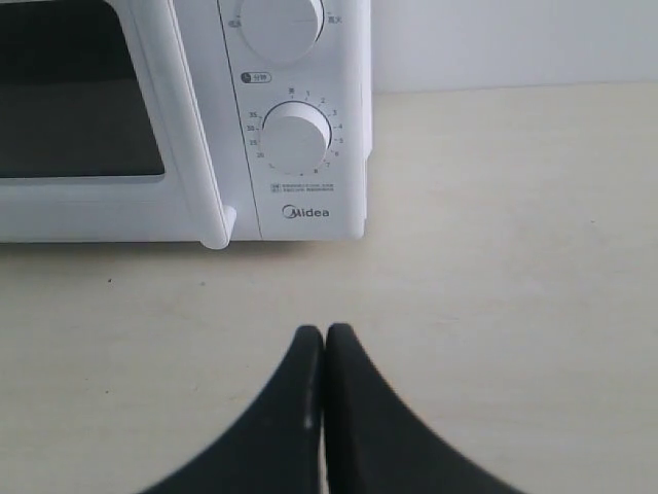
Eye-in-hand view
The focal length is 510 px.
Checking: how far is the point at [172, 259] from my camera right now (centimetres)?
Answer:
roughly 41.9 cm
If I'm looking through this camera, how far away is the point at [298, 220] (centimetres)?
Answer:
roughly 38.1 cm
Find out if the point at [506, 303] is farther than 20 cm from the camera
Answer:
yes
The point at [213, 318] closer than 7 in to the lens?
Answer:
no
